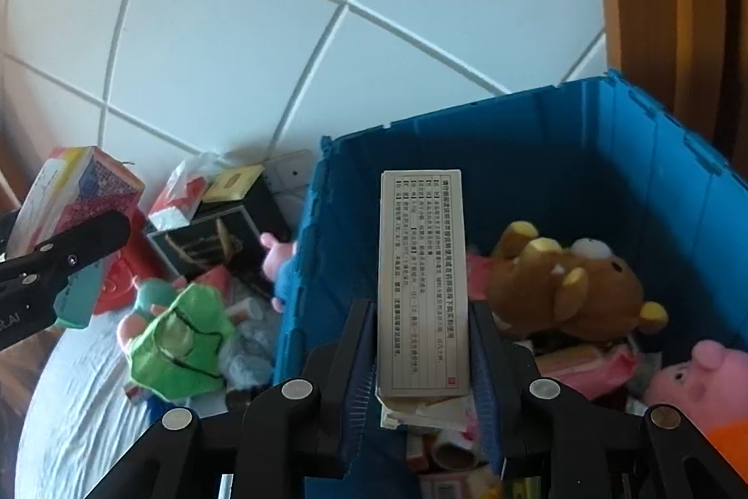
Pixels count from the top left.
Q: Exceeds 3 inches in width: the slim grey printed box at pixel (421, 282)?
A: no
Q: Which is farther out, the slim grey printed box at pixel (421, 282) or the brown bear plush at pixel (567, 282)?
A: brown bear plush
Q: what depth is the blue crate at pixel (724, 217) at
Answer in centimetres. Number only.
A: 29.5
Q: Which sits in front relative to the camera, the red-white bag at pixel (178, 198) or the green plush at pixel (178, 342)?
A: green plush
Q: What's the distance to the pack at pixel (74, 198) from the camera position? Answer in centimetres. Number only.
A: 13.3
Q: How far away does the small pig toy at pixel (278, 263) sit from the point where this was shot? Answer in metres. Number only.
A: 0.701
